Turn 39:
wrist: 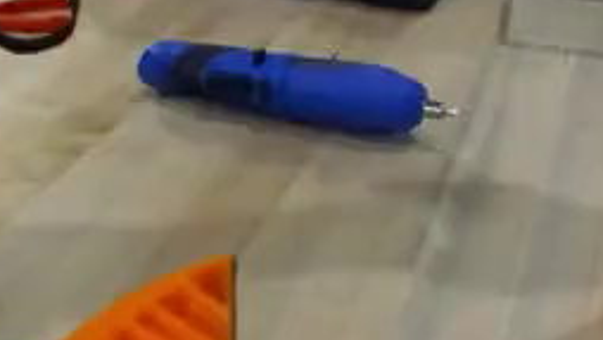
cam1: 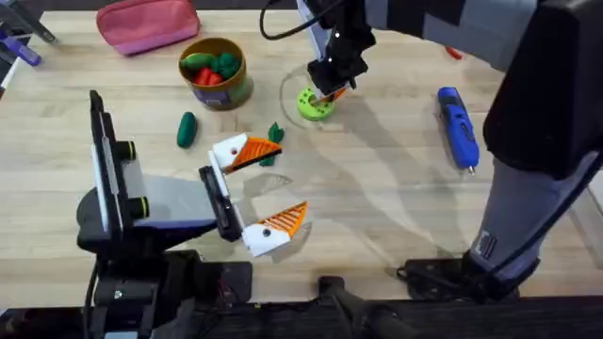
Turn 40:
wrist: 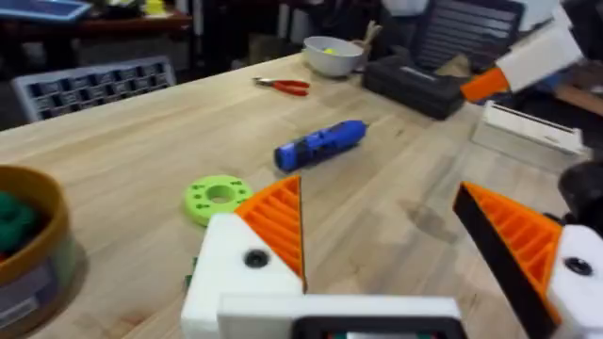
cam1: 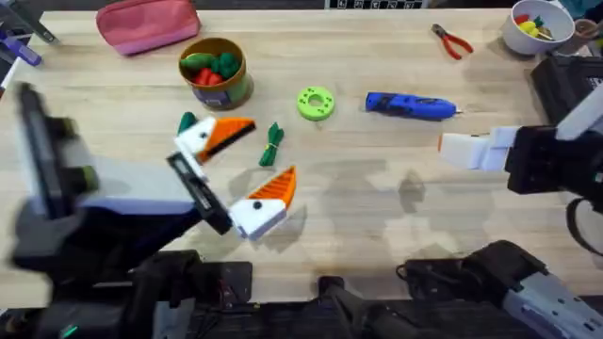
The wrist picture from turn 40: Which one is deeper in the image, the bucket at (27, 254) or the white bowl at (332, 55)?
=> The white bowl.
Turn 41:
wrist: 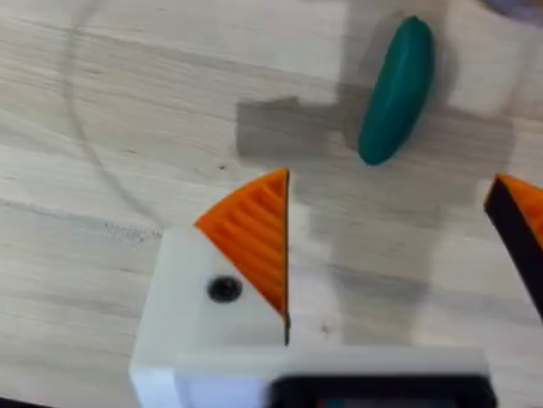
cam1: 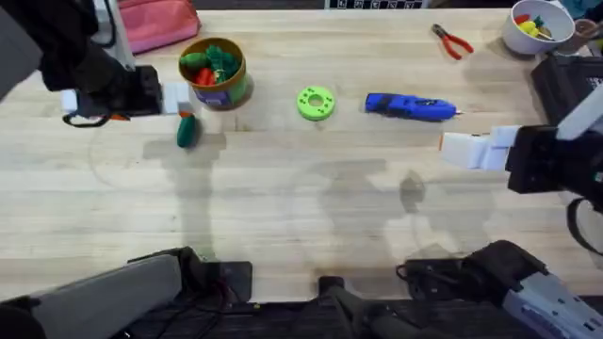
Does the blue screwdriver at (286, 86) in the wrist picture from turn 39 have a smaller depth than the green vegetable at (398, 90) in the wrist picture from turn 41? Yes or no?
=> No.
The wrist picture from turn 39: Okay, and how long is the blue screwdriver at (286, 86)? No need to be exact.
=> 23 cm.
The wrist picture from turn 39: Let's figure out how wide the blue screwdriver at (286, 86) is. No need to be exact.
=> 4 cm.
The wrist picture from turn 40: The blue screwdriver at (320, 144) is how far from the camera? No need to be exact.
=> 56 cm.
